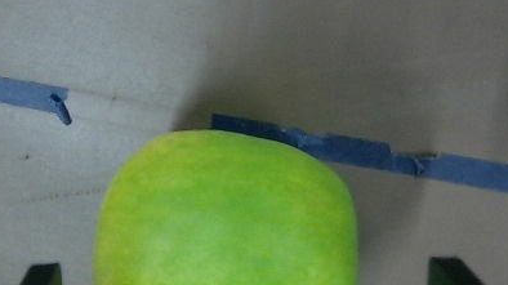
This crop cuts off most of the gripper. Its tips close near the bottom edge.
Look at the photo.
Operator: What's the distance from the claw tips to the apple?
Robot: 1.0 in
